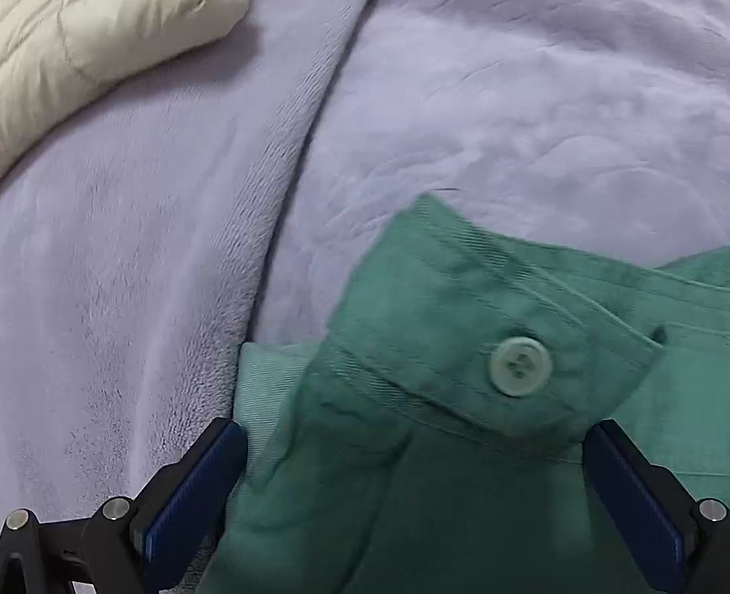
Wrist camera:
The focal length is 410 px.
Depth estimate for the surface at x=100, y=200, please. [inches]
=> Around 5.0 in.
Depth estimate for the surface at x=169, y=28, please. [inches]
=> Around 4.3 in.
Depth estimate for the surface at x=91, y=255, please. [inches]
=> Around 4.8 in.
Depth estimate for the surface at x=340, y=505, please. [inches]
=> Around 4.2 in.
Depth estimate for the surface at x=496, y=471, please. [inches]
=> Around 4.2 in.
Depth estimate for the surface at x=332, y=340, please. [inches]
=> Around 4.4 in.
